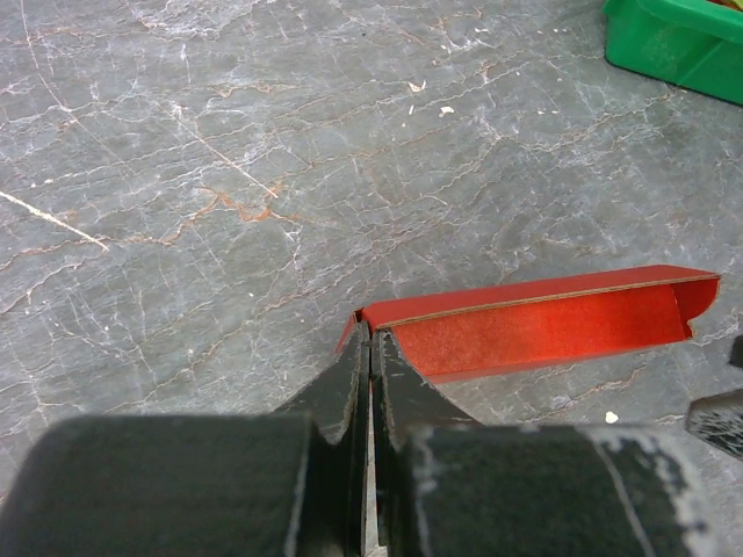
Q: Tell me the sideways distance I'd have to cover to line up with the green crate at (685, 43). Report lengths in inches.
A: 7.8 in right.
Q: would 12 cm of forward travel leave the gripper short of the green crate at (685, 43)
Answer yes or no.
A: Yes.
